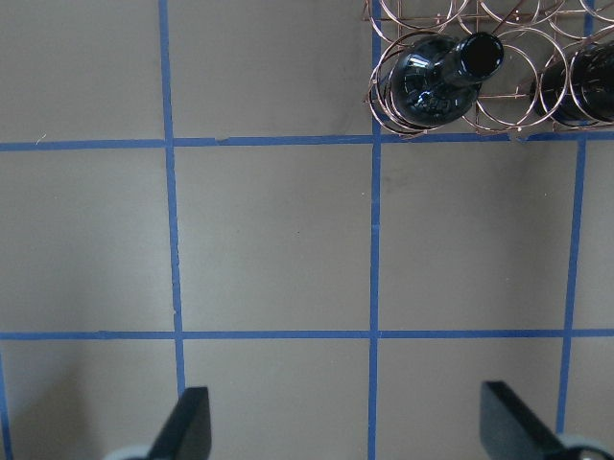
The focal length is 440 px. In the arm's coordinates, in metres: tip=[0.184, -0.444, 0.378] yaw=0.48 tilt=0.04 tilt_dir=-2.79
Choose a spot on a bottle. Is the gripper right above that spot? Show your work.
Bottle: pixel (437, 76)
Spot straight below the gripper: (331, 250)
Error right in the image ≈ 0.075 m
Error up in the image ≈ 0.154 m
Image right, in the arm's axes = (cos(yaw), sin(yaw)) = (cos(0.48), sin(0.48)) = (0.887, 0.462)
Image up, in the arm's axes = (-sin(yaw), cos(yaw)) = (-0.462, 0.887)
Move = error right * image right + error up * image up = 0.075 * (0.887, 0.462) + 0.154 * (-0.462, 0.887) = (-0.005, 0.171) m
Target = tip + move = (0.184, -0.444) + (-0.005, 0.171) = (0.179, -0.273) m
Distance to move = sqrt((-0.005)^2 + 0.171^2) = 0.171 m
Lined up (within 0.02 m)? 0.171 >= 0.02, so no
